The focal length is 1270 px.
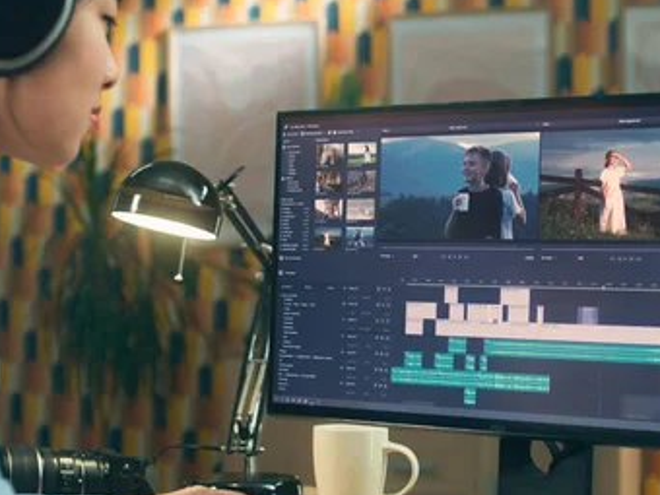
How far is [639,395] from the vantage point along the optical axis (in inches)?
51.0

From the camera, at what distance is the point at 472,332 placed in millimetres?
1397

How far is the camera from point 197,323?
4.29 metres

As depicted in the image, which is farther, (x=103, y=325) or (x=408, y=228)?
(x=103, y=325)

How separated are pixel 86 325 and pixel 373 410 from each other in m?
2.56

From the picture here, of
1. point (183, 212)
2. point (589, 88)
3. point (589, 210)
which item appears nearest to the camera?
point (589, 210)

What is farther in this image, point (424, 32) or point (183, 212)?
point (424, 32)

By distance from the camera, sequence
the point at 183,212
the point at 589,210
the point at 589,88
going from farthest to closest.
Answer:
the point at 589,88
the point at 183,212
the point at 589,210

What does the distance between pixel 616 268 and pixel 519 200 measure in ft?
0.43

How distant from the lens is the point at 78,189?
4346 mm

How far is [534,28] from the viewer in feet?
13.0

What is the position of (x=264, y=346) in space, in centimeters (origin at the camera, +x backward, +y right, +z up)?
(-175, -9, -14)

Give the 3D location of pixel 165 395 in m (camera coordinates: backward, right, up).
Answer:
(-4.31, -0.55, -0.50)

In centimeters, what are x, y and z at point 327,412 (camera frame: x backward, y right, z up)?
(-149, 0, -19)

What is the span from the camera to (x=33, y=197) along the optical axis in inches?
179

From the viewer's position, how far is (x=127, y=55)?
4.48 meters

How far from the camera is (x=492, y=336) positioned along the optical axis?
4.54ft

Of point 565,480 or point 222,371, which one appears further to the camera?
point 222,371

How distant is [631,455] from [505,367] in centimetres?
204

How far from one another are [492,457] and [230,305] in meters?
1.84

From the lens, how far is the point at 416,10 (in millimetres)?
4110

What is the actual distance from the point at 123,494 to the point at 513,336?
0.54 meters

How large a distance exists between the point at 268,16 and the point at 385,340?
9.86 ft
